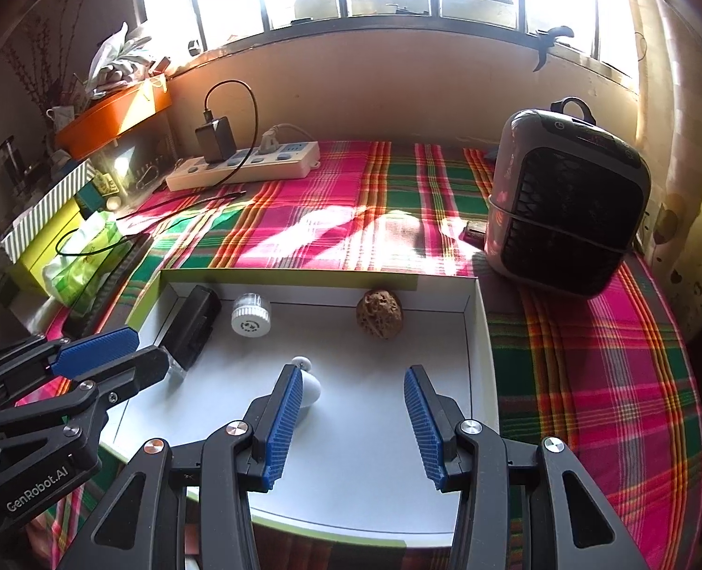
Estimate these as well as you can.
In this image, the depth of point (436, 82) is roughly 351 mm.
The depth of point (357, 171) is 351 mm.
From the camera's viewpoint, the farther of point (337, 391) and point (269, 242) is point (269, 242).
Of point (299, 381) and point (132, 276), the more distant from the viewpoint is point (132, 276).
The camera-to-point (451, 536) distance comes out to 96 mm.
